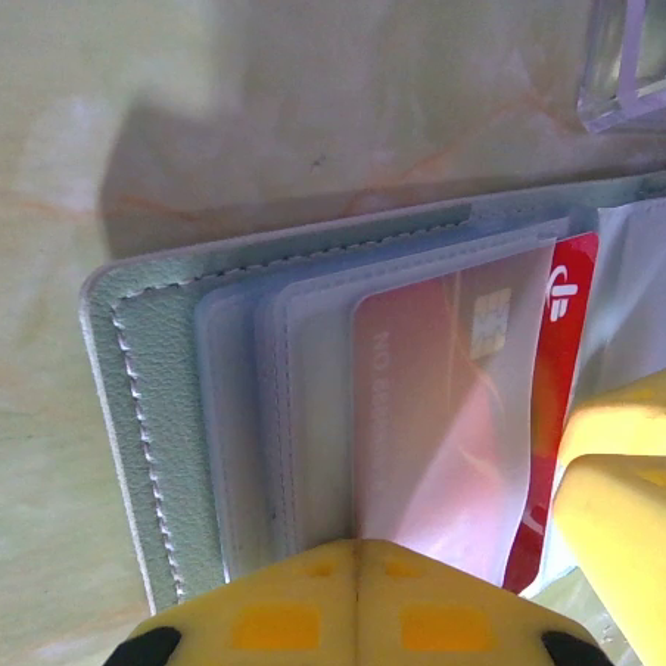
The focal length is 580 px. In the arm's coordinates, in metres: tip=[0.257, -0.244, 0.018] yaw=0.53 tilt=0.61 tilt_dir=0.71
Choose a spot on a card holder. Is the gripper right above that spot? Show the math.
Card holder: pixel (139, 301)
Spot straight below the gripper: (357, 534)
Gap right in the picture ≈ -0.028 m
Gap up in the picture ≈ 0.044 m
Picture right, in the arm's axes = (cos(yaw), sin(yaw)) = (cos(0.53), sin(0.53)) = (0.863, 0.506)
Picture up, in the arm's axes = (-sin(yaw), cos(yaw)) = (-0.506, 0.863)
Move = gap right × picture right + gap up × picture up = -0.028 × (0.863, 0.506) + 0.044 × (-0.506, 0.863) = (-0.046, 0.024) m
Goal = tip + move = (0.257, -0.244) + (-0.046, 0.024) = (0.211, -0.220) m
Length of the move = √((-0.046)² + 0.024²) = 0.052 m
Lined up (within 0.02 m)? 0.052 ≥ 0.02, so no
